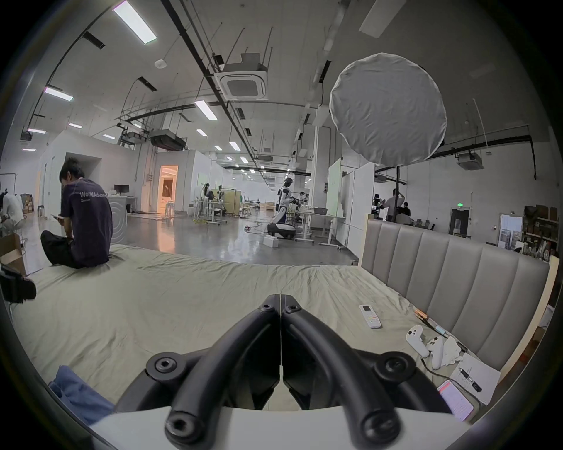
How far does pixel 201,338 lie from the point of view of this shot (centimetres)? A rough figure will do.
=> 37 centimetres
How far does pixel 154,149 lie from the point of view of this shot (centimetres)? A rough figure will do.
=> 568 centimetres
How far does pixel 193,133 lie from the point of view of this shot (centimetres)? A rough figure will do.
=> 640 centimetres
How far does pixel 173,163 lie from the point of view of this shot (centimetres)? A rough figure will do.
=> 610 centimetres
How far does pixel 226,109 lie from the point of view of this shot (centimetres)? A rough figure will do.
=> 402 centimetres
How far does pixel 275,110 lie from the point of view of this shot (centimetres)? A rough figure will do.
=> 582 centimetres
